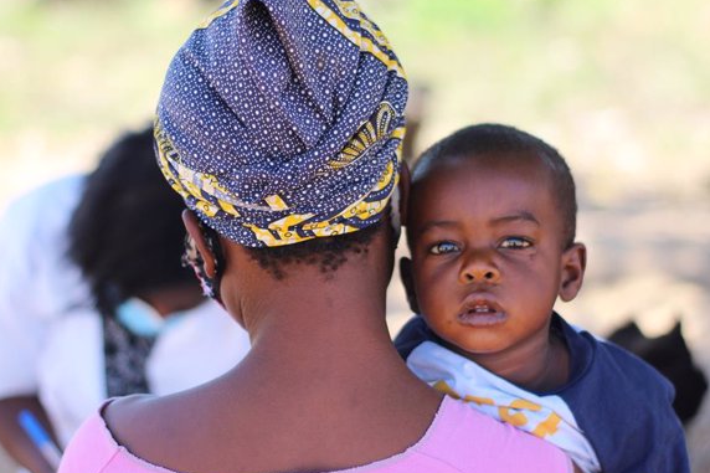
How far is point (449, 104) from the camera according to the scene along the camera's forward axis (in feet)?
77.1

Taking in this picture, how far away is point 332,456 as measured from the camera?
3008 mm

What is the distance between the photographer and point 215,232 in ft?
10.6

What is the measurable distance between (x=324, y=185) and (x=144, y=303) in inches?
93.2

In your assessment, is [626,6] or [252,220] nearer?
[252,220]

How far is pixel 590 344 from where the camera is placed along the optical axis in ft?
12.4

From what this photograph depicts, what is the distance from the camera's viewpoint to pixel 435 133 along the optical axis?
22127 mm

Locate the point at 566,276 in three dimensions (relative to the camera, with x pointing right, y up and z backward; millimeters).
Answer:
(340, -64, -3835)

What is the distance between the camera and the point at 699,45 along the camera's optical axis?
25.5 m

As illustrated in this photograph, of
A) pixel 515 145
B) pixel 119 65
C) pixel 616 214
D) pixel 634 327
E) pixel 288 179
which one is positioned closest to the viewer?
pixel 288 179

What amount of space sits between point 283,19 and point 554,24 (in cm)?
2421

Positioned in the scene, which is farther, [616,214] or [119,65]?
[119,65]

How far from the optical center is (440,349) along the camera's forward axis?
373cm

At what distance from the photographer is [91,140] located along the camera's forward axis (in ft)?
74.2

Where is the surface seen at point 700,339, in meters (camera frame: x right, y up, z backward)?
(2.03, -0.61, -14.04)

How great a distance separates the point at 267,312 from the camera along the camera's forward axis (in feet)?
10.3

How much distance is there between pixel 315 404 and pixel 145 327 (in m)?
2.37

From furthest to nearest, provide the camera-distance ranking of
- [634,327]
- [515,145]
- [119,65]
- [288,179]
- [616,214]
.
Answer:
[119,65]
[616,214]
[634,327]
[515,145]
[288,179]

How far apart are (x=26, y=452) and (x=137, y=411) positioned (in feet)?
8.50

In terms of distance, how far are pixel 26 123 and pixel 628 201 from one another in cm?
683

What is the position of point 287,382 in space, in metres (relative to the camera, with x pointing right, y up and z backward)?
(-0.09, -0.19, -3.07)

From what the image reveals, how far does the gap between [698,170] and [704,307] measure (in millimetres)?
5481

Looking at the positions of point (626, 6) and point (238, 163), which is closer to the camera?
point (238, 163)
